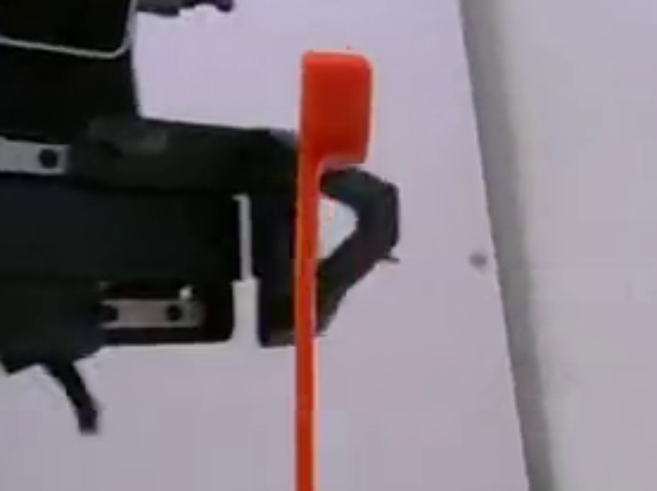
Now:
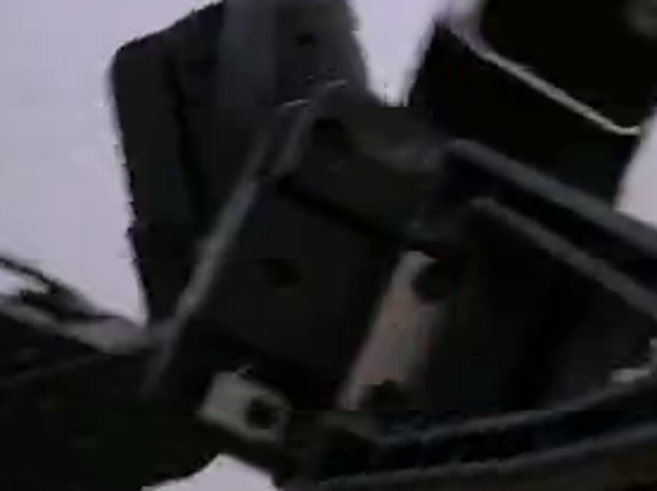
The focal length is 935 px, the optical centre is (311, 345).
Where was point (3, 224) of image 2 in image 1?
out of view
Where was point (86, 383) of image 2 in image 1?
moved
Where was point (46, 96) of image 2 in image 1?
out of view
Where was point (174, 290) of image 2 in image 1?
moved
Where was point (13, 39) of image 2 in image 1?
out of view
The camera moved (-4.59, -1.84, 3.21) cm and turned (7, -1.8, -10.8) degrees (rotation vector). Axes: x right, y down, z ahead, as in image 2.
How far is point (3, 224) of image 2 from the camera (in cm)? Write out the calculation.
Same point in image 1: out of view, so can't triangulate
Depth by eye ≈ 78.5 cm
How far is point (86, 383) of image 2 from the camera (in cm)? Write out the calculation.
Same point in image 1: it moved, so can't triangulate
Depth by eye ≈ 23.2 cm
